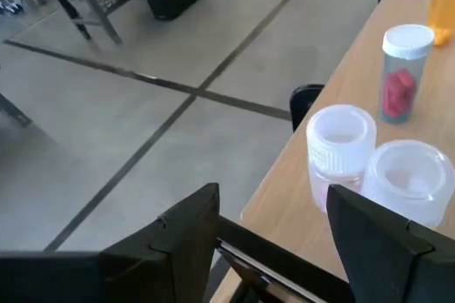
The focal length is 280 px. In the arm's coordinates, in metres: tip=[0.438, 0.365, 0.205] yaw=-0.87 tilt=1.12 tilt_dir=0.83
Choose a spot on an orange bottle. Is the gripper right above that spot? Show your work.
Orange bottle: pixel (444, 3)
Where the gripper would land: (301, 260)
Gap right in the image ≈ 0.136 m
Gap up in the image ≈ 0.167 m
Image right, in the arm's axes = (cos(yaw), sin(yaw)) = (cos(-0.87), sin(-0.87)) = (0.645, -0.764)
Image up, in the arm's axes = (-sin(yaw), cos(yaw)) = (0.764, 0.645)
Move = gap right · image right + gap up · image up = 0.136 · (0.645, -0.764) + 0.167 · (0.764, 0.645) = (0.215, 0.004) m
New position = tip + move = (0.438, 0.365) + (0.215, 0.004) = (0.653, 0.369) m
Distance to move = √(0.215² + 0.004²) = 0.215 m
Lined up (within 0.02 m)? 0.215 ≥ 0.02, so no
